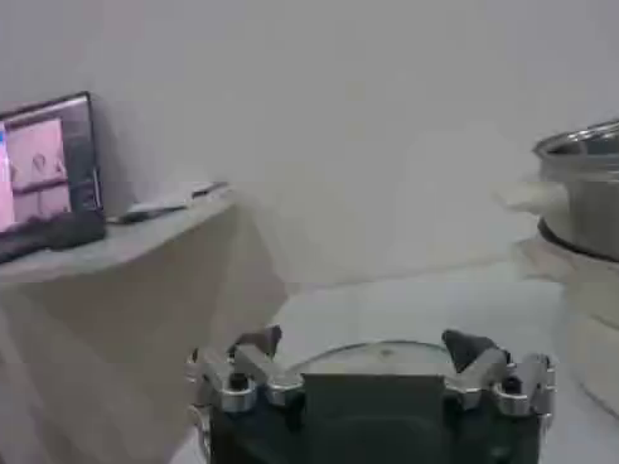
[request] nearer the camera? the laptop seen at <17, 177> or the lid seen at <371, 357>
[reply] the lid
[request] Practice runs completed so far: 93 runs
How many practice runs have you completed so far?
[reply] I have completed 93 practice runs so far.
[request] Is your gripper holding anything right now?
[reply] No, my gripper's fingers are apart and don't appear to be holding anything.
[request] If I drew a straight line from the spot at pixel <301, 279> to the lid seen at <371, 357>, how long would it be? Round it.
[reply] about 32 centimetres
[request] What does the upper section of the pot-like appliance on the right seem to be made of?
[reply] It seems to be made of shiny, silver-coloured metal.
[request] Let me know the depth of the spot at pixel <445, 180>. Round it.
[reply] about 69 centimetres
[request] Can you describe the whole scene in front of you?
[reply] My gripper is at the bottom of the view, in front of a white surface with a round, clear lid on it. A pot-like appliance with a silver upper part and a pale base stands on the right. On the left, a lit screen and a few flat items sit on a pale ledge against a plain wall.
